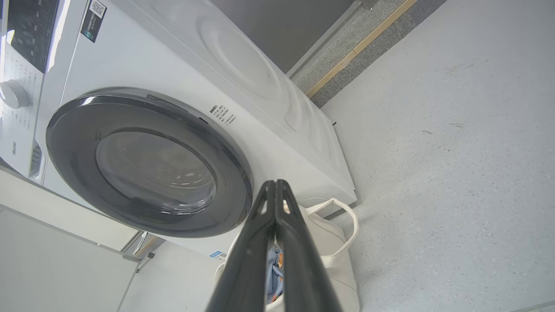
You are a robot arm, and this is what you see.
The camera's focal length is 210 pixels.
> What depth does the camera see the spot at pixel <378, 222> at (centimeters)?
Roughly 54.9cm.
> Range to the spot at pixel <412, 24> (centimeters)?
Roughly 88.5cm.
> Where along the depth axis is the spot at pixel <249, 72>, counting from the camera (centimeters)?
Roughly 54.9cm.
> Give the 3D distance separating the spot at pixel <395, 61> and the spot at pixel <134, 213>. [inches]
Roughly 43.5in.
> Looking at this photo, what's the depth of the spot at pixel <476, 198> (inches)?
Roughly 16.4in.
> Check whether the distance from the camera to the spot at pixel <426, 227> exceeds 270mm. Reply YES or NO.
YES.
